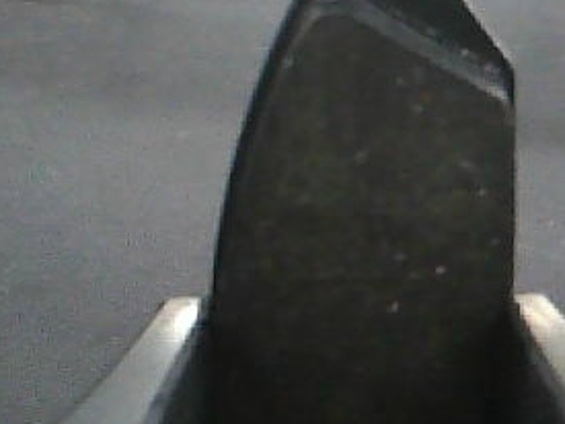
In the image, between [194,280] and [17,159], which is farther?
[17,159]

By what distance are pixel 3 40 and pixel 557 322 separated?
0.816 metres

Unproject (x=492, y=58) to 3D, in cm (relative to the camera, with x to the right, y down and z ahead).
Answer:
(2.4, -1.8, 11.7)

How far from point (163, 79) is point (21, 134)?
138 mm

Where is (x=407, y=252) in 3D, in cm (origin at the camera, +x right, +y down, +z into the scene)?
(1.5, 0.5, 11.9)

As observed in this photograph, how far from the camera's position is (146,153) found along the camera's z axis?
27.82 inches

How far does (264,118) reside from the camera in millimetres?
118

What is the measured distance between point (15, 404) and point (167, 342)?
0.397 meters

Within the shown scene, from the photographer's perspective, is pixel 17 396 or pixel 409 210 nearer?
pixel 409 210

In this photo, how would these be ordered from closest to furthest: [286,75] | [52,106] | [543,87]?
[286,75] < [52,106] < [543,87]

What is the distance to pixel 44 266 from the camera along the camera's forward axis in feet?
1.926

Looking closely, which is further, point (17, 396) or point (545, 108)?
point (545, 108)

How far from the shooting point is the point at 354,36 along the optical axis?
114mm

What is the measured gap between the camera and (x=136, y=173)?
2.243 feet

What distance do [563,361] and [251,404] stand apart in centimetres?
3.8

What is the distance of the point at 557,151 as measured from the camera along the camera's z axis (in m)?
0.738

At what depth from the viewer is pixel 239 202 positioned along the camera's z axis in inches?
4.69

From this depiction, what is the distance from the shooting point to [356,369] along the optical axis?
122mm

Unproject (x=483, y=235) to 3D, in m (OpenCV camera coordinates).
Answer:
(0.023, 0.003, 0.118)

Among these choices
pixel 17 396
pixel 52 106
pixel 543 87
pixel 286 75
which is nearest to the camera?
pixel 286 75

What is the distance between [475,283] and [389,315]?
0.011 meters

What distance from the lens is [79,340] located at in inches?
20.93

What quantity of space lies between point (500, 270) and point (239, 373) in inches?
1.30
